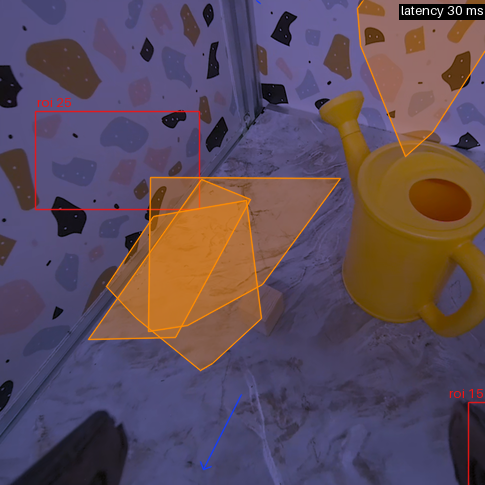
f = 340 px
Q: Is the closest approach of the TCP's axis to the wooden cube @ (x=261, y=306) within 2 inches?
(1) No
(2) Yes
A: 1
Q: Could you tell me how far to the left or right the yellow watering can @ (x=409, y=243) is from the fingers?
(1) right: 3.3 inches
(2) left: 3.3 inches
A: 1
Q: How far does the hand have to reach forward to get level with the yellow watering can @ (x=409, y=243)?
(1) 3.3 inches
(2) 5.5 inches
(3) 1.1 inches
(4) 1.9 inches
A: 2
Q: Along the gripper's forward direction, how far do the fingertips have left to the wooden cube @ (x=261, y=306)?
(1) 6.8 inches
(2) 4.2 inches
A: 1
